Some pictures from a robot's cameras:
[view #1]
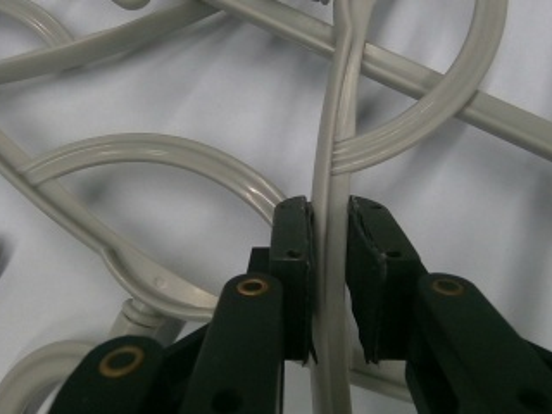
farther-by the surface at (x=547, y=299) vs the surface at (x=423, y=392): 50 mm
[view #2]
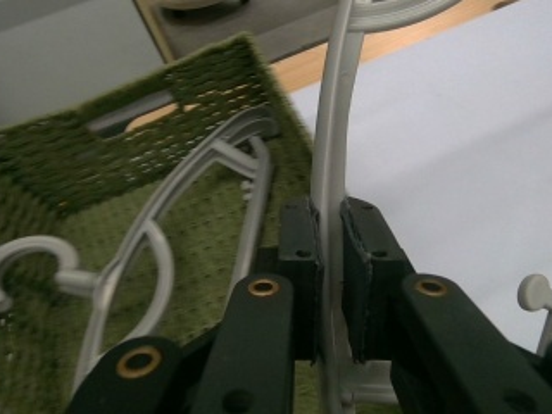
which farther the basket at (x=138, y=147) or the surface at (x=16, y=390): The basket at (x=138, y=147)
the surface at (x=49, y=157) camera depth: 351 mm
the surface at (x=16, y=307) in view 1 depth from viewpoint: 136 mm
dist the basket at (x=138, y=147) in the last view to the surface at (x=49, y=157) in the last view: 79 mm
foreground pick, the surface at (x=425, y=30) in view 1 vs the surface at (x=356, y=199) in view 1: The surface at (x=356, y=199) in view 1
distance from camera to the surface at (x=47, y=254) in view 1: 139 mm
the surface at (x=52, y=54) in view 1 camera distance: 145 mm
